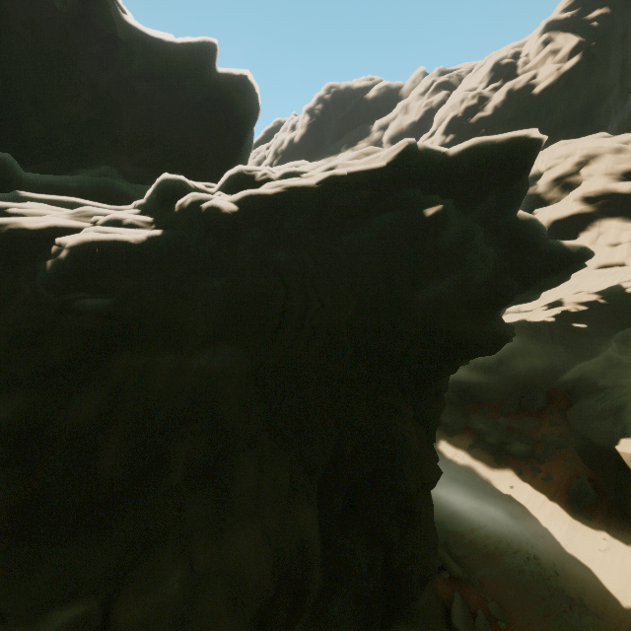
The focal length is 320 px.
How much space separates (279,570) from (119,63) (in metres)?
40.4

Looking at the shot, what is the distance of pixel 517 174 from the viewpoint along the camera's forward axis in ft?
31.9

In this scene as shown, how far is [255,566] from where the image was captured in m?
6.73

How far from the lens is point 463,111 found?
48531mm

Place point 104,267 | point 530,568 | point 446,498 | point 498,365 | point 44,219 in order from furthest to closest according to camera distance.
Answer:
point 498,365, point 446,498, point 530,568, point 44,219, point 104,267

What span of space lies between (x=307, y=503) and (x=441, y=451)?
20.4m

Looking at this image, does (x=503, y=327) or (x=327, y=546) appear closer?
(x=327, y=546)

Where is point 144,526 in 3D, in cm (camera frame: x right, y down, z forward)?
(-375, 463, 691)

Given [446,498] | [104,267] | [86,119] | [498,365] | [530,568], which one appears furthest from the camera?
[86,119]

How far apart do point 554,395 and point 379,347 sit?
73.7 ft

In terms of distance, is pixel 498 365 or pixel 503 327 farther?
pixel 498 365

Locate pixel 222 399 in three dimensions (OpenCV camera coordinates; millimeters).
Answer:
(-2639, 2388, 8938)

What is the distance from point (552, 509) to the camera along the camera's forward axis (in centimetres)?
1794

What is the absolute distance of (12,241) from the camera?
8188 mm

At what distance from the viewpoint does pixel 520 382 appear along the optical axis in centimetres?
2531

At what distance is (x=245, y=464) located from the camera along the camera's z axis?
27.0 ft

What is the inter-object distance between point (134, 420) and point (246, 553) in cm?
405

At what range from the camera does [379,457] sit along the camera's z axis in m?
9.60

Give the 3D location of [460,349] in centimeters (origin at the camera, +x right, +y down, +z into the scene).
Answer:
(457, 107, 992)

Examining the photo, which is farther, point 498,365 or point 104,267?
point 498,365

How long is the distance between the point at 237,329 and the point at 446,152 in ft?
30.2

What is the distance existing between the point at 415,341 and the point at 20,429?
33.8ft

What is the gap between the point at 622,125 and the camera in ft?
148
